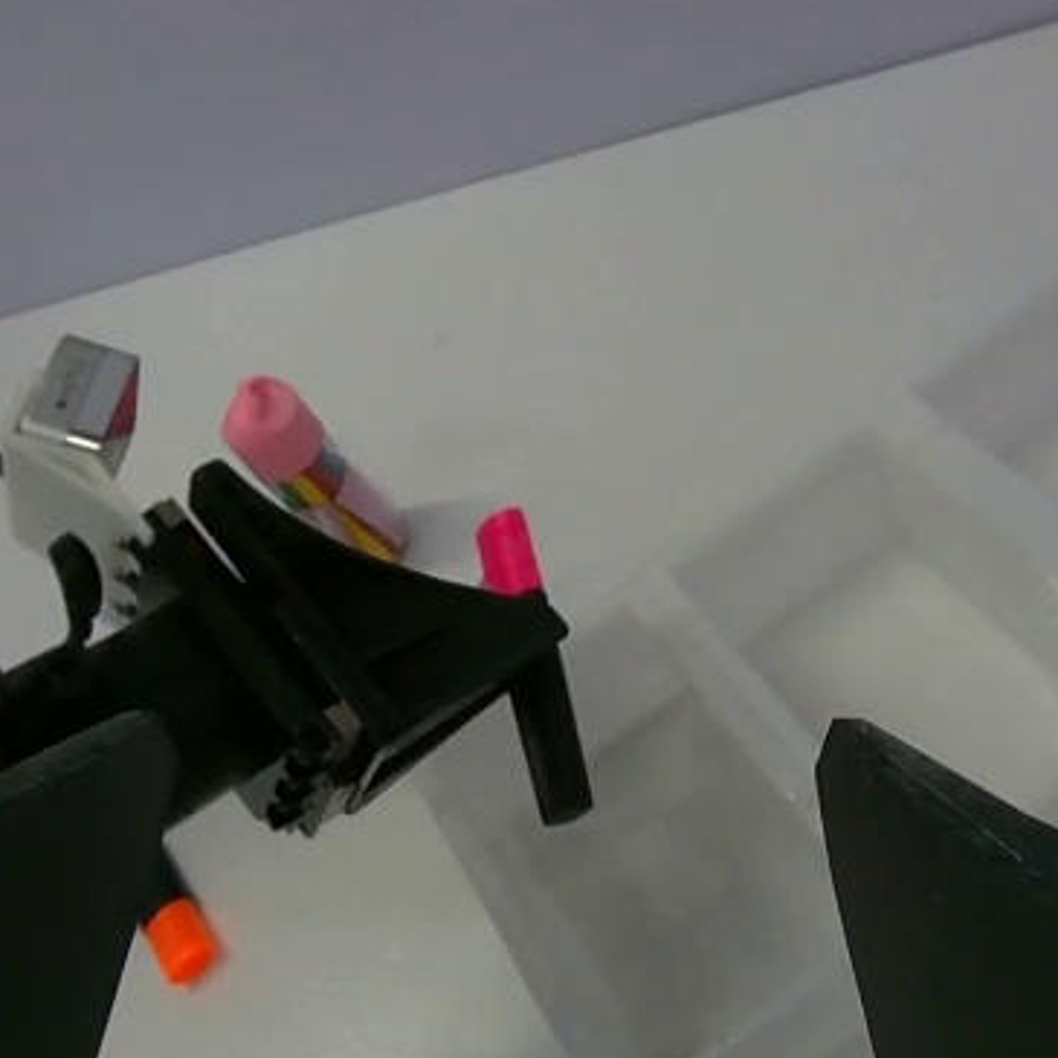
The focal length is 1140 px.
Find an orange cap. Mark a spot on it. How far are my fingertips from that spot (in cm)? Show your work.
Where the fingertips would meet: pixel (488, 744), depth ≈ 14.9 cm
Orange cap: pixel (181, 937), depth ≈ 53.5 cm
Forward = object depth − fingertip depth = 53.5 − 14.9 = 38.6 cm
Right of the fingertips ≈ -16.0 cm
Down from the fingertips ≈ 14.1 cm
Straight-line distance = √(forward² + right² + down²) = √(38.6² + (-16.0)² + 14.1²) = 44.1 cm
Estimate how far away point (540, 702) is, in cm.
36.0
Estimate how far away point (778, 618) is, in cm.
50.8
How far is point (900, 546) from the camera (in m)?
0.502
